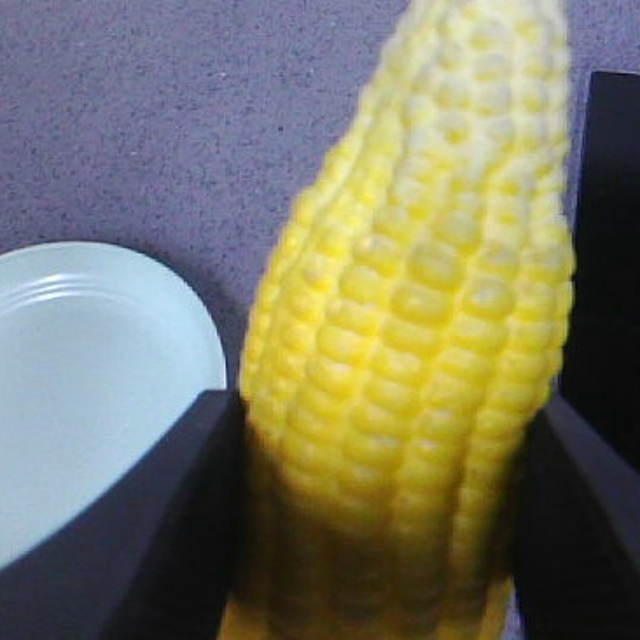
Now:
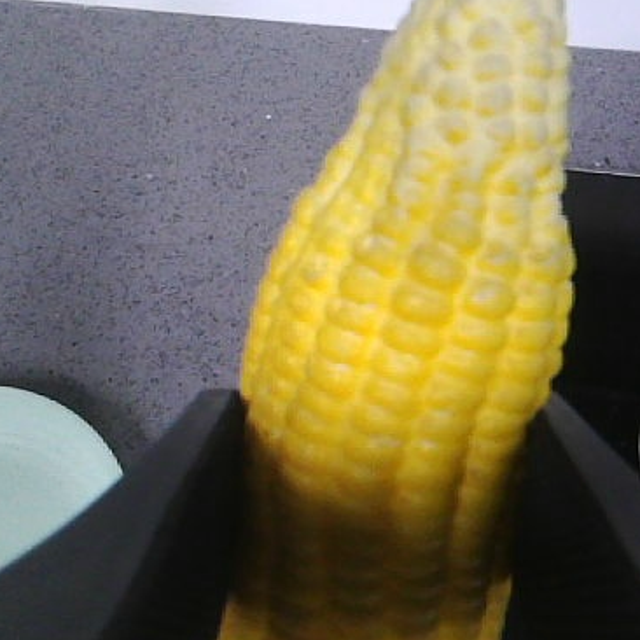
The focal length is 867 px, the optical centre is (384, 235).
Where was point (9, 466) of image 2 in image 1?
[105, 312]
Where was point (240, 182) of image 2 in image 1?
[307, 81]
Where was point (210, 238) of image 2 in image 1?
[281, 129]
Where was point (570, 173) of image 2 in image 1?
[617, 76]
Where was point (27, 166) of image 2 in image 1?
[109, 64]
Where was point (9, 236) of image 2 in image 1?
[95, 124]
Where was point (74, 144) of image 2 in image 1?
[152, 45]
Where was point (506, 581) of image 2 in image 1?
on the gripper
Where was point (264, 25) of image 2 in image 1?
out of view
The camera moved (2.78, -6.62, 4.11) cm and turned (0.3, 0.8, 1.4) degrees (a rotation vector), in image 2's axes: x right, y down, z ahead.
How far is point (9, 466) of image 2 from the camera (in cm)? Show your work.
Match in image 1: (105, 312)
Lens distortion: small
Without the rotation = (105, 312) rotated by (-0.3, -0.8, -1.4) degrees = (93, 324)
Disparity in y = 324 − 466 = -142 px
Pixels from centre = 324 − 235 = 89 px
Depth = (focal length × move down − pixels from centre × move ahead) ÷ disparity = (867 × (-6.62) − 89 × 4.11) ÷ (-142) = (-5739.54 − 365.79) ÷ (-142) = -6105.33 ÷ (-142) = 43.0 cm
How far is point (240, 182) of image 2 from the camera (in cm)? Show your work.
Match in image 1: (307, 81)
Lens distortion: small
Without the rotation = (307, 81) rotated by (-0.3, -0.8, -1.4) degrees = (291, 88)
Disparity in y = 88 − 182 = -94 px
Pixels from centre = 88 − 235 = -147 px
Depth = (focal length × move down − pixels from centre × move ahead) ÷ disparity = (867 × (-6.62) − (-147) × 4.11) ÷ (-94) = (-5739.54 − (-604.17)) ÷ (-94) = -5135.37 ÷ (-94) = 54.6 cm
